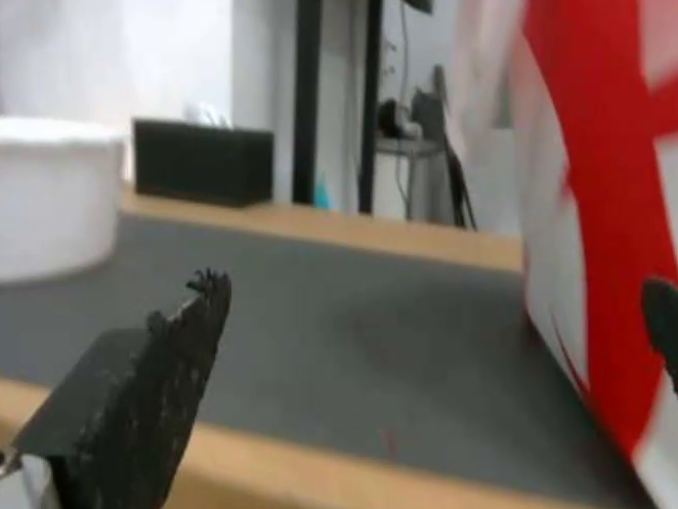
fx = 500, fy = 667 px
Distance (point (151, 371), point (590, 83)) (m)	0.219
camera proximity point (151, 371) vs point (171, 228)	point (151, 371)
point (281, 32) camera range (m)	1.136
